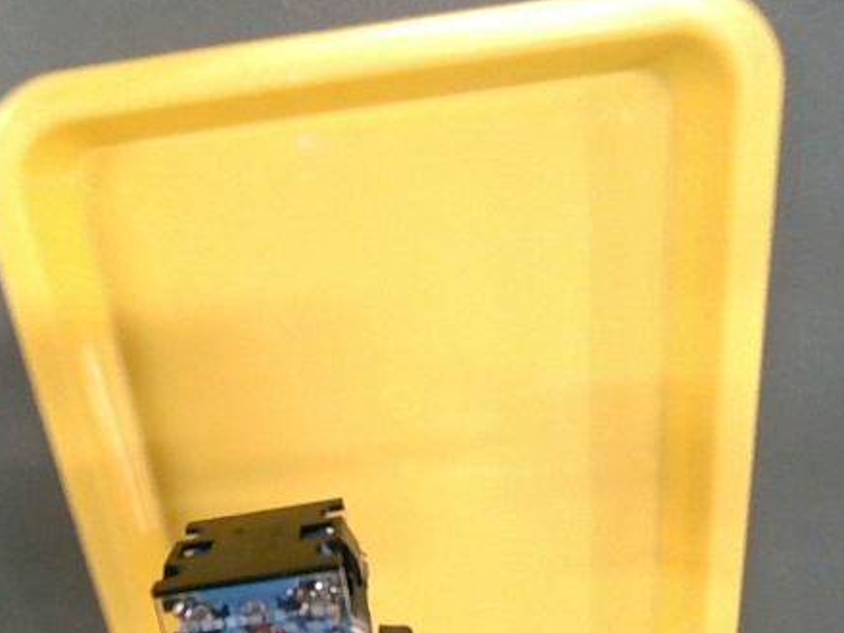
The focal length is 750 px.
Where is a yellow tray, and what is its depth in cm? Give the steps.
Pixel: (428, 271)
Edges: (13, 321), (757, 382)
Span in the image = sqrt((757 - 13)**2 + (382 - 321)**2) = 746 px
Actual span ~ 27.5 cm
Depth = focal length * actual span / span in the image = 750 * 27.5 / 746 = 27.6 cm
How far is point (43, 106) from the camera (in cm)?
23.6
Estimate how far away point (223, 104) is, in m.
0.247
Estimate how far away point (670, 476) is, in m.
0.317
